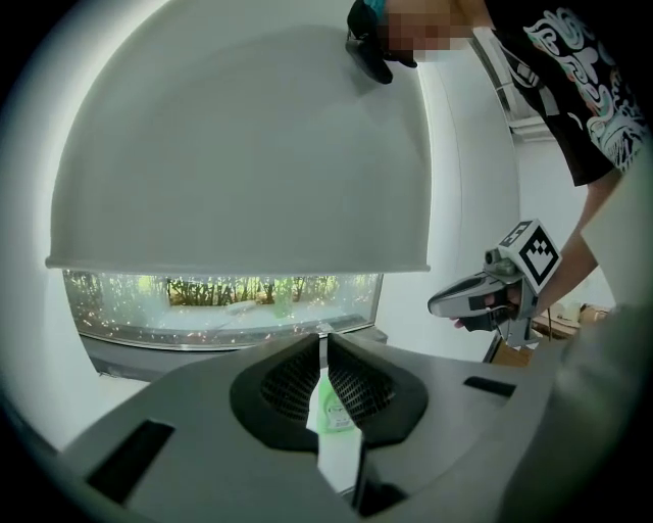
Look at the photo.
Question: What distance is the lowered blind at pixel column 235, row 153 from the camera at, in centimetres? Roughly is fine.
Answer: 15 centimetres

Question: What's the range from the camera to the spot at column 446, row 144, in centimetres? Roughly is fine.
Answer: 29 centimetres

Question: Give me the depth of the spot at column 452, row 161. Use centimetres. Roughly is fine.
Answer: 29 centimetres

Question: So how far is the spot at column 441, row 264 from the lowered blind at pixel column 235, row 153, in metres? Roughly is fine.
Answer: 0.48 metres

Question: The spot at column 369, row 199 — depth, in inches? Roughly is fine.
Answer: 10 inches

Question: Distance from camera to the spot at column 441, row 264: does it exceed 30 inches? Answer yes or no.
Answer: no

